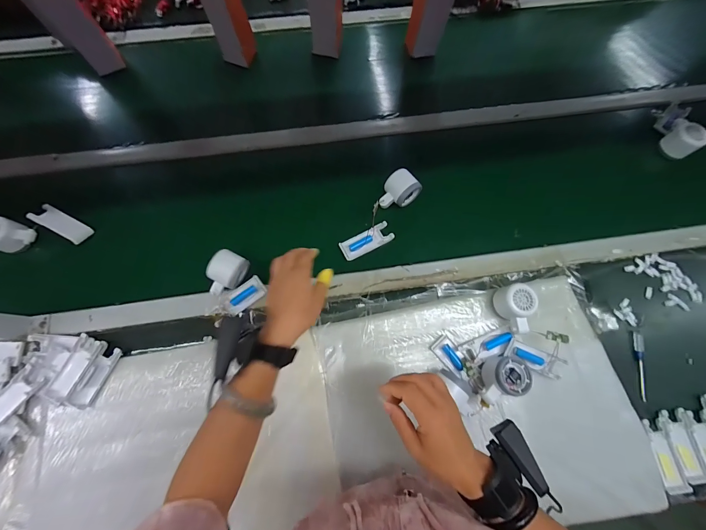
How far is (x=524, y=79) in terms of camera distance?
4.615ft

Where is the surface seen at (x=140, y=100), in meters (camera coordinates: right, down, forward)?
(-0.569, -0.440, 0.796)

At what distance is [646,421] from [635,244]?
317 mm

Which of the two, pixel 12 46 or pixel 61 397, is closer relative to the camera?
pixel 61 397

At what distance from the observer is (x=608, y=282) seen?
0.58 m

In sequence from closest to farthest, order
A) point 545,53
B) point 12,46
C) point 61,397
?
point 61,397, point 12,46, point 545,53

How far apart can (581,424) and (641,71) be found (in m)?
1.45

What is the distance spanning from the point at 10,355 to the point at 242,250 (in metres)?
0.44

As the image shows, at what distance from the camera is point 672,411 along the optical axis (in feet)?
1.66

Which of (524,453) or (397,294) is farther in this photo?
(397,294)

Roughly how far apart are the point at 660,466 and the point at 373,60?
1112 mm

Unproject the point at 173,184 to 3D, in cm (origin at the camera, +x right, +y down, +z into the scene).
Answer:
(-39.9, -17.9, 66.2)

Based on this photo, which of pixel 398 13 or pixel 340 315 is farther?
pixel 398 13

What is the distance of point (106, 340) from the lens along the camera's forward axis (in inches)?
20.09

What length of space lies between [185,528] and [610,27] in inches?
71.87

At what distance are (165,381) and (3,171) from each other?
57.7 centimetres

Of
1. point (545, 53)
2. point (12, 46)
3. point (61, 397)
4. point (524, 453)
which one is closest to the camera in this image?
point (524, 453)

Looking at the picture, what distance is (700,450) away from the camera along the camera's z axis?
49.2cm

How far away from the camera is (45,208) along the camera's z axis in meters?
0.56

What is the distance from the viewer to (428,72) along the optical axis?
30.94 inches

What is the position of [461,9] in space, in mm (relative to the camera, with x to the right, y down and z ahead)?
(278, -656, 763)

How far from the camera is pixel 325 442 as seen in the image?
0.48m

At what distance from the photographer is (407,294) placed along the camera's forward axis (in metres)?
0.56
